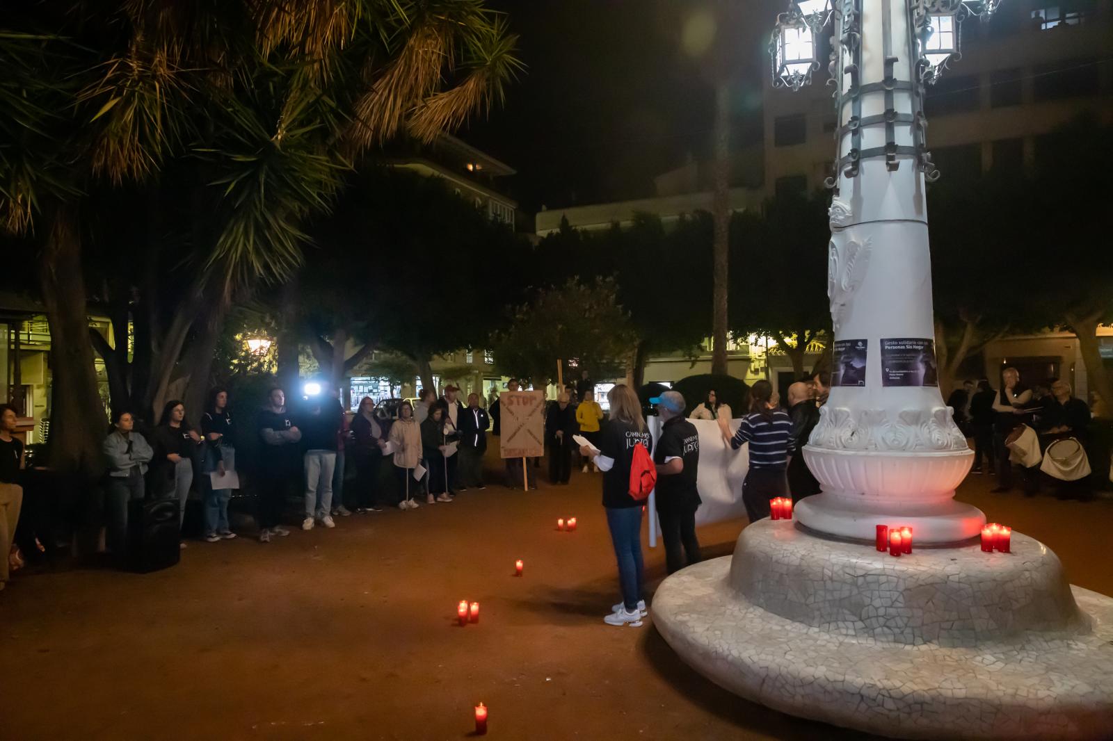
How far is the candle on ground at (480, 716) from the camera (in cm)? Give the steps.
Edge pixels: (481, 702), (481, 735)
Real size ≈ 18.6 cm
Size in the image = 735 − 702 = 33 px
Focal length ≈ 740 px
Depth = focal length × real size / size in the image = 740 × 18.6 / 33 = 417.1 cm
